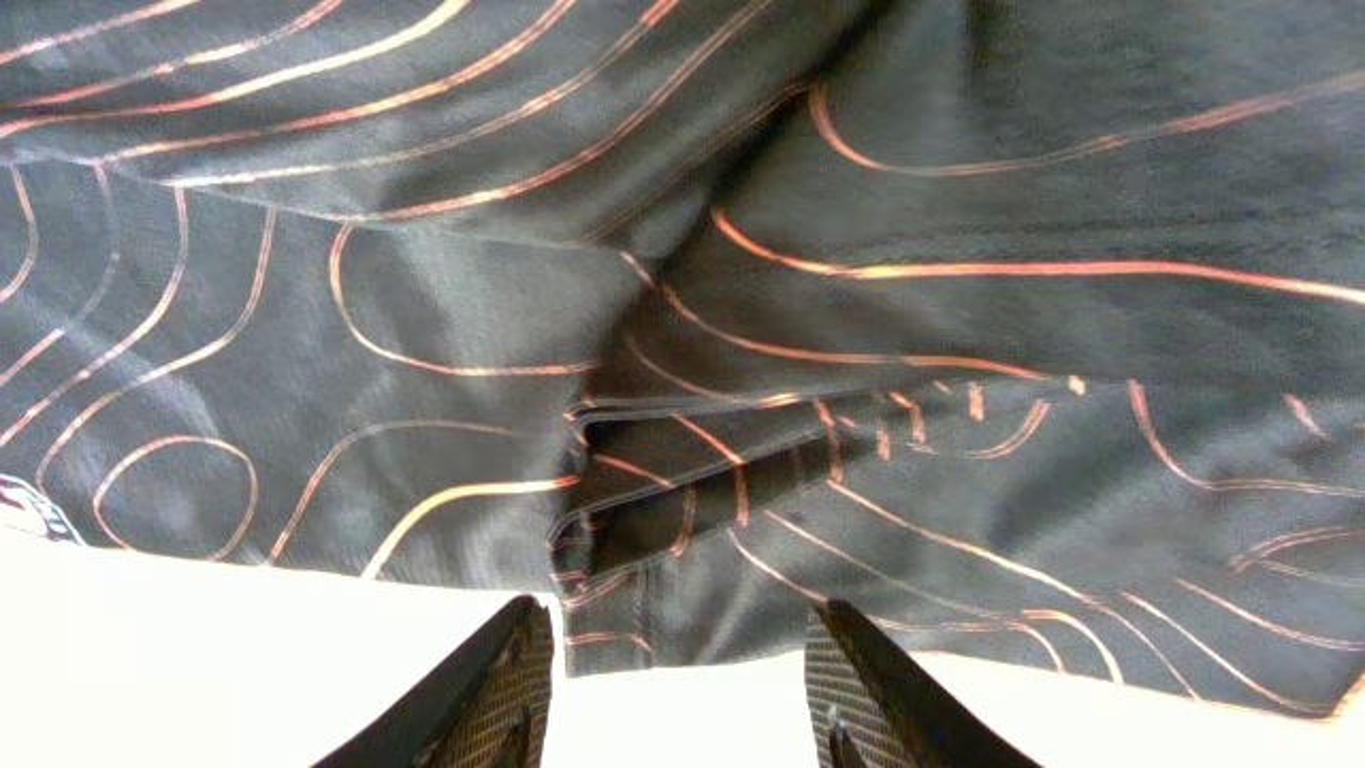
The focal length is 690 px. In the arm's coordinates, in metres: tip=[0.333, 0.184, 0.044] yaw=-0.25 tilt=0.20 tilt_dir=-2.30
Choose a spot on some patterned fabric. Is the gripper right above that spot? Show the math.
Patterned fabric: pixel (721, 310)
Spot straight below the gripper: (699, 424)
Error right in the image ≈ 0.004 m
Error up in the image ≈ 0.026 m
Image right, in the arm's axes = (cos(yaw), sin(yaw)) = (cos(-0.25), sin(-0.25)) = (0.969, -0.247)
Image up, in the arm's axes = (-sin(yaw), cos(yaw)) = (0.247, 0.969)
Move = error right · image right + error up · image up = 0.004 · (0.969, -0.247) + 0.026 · (0.247, 0.969) = (0.010, 0.024) m
New position = tip + move = (0.333, 0.184) + (0.010, 0.024) = (0.343, 0.208) m
Length of the move = √(0.010² + 0.024²) = 0.026 m
Lined up (within 0.02 m)? 0.026 ≥ 0.02, so no
